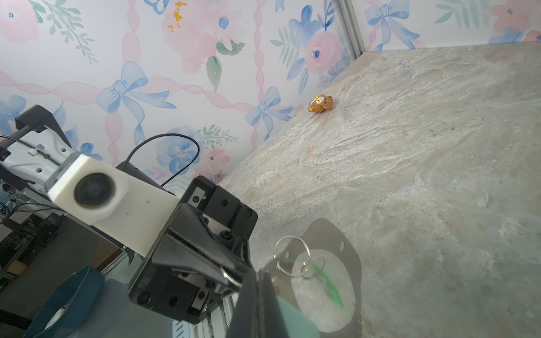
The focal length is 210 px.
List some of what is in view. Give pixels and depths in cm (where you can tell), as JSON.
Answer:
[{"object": "mint-tagged key", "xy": [292, 321]}, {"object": "green key", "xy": [329, 288], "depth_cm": 32.4}]

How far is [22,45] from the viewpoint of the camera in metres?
0.447

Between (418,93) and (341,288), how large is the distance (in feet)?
1.412

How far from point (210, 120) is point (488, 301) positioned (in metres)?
0.669

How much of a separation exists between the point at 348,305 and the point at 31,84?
79.0cm

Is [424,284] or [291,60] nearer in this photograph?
[424,284]

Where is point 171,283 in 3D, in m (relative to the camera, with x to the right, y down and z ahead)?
(-0.076, 0.081, 0.161)

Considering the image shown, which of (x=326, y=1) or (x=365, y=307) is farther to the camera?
(x=326, y=1)

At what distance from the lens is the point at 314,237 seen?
0.393 metres

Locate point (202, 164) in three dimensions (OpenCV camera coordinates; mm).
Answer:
(-236, -16, 721)

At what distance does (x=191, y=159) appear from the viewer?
698 mm

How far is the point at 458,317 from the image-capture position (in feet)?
0.796

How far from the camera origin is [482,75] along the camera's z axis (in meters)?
0.433

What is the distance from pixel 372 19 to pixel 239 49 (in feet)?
1.405

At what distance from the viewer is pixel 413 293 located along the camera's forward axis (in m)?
0.273

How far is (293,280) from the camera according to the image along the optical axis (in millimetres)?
360

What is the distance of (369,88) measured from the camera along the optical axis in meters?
0.602

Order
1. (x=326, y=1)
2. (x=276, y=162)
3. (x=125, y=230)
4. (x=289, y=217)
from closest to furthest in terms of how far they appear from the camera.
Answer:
(x=125, y=230), (x=289, y=217), (x=276, y=162), (x=326, y=1)
